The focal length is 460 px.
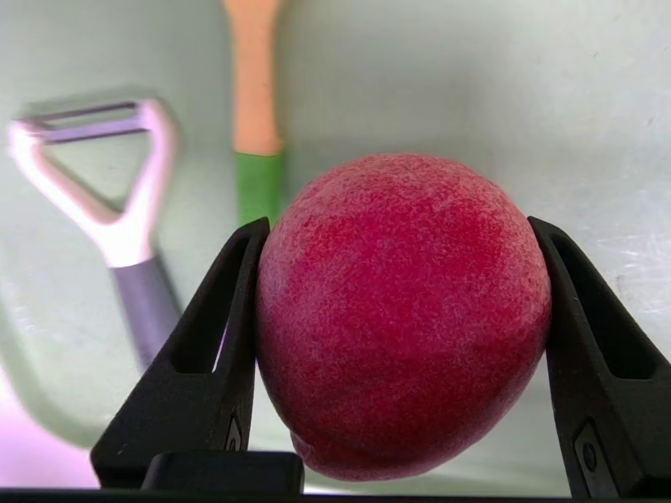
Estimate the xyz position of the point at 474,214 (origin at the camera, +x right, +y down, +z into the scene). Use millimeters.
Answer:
(27, -7, 86)

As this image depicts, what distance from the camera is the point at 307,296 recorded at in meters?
0.08

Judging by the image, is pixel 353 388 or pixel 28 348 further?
pixel 28 348

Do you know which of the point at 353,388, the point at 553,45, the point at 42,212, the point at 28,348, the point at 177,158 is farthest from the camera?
the point at 28,348

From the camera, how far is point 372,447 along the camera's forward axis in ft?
0.28

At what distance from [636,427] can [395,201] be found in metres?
0.05

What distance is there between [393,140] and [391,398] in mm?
88

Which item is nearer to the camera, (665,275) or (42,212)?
(665,275)

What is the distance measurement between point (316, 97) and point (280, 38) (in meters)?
0.02

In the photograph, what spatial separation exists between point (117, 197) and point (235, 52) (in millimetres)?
80

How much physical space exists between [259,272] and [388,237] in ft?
0.10

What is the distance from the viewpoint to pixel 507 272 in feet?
0.27

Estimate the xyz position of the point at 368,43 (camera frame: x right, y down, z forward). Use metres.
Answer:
(0.010, -0.061, 0.133)

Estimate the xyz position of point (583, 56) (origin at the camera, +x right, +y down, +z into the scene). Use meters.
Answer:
(0.068, -0.053, 0.120)

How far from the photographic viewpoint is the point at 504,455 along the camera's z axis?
18.7 cm

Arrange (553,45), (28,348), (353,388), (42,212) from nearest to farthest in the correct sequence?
(353,388) < (553,45) < (42,212) < (28,348)

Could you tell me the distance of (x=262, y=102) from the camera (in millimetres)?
135

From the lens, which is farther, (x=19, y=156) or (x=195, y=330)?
(x=19, y=156)

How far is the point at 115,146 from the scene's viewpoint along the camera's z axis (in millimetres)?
168

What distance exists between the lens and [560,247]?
0.338 ft

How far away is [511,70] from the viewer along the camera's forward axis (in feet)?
0.41

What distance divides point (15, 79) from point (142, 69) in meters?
0.05

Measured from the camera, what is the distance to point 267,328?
90mm
